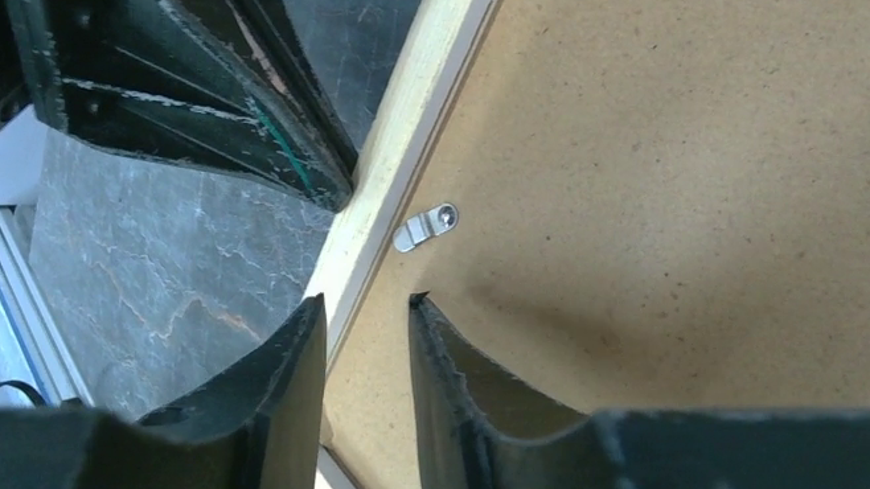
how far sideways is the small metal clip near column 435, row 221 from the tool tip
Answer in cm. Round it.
2 cm to the right
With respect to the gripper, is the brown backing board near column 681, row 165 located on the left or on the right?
right
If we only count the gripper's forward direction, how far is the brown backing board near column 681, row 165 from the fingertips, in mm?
roughly 5 mm
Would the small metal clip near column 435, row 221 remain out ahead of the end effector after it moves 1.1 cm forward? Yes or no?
yes
